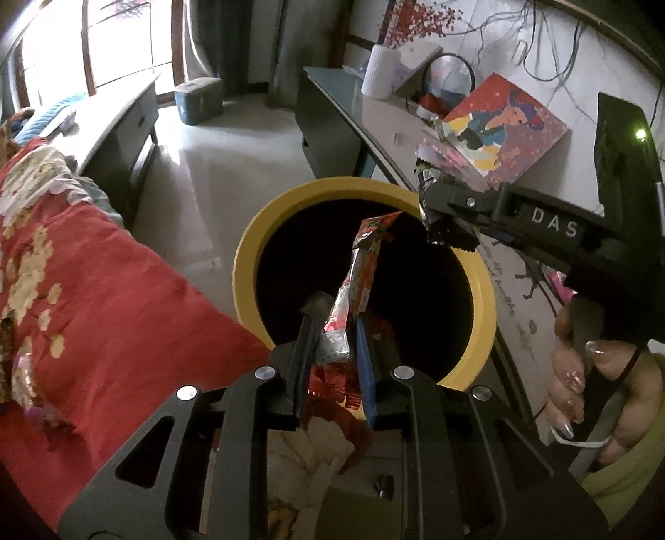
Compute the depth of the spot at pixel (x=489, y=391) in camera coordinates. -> 6.1 centimeters
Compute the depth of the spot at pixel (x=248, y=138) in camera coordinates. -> 119.2 centimeters
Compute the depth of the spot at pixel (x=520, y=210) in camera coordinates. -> 8.1 centimeters
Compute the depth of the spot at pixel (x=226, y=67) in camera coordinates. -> 120.9 centimeters
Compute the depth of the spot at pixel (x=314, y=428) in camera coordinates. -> 11.6 centimeters
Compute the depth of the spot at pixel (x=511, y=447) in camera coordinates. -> 4.3 centimeters
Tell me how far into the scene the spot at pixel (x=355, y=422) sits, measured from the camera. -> 14.4 centimeters
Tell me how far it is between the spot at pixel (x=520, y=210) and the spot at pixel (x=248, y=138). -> 138.5 centimeters
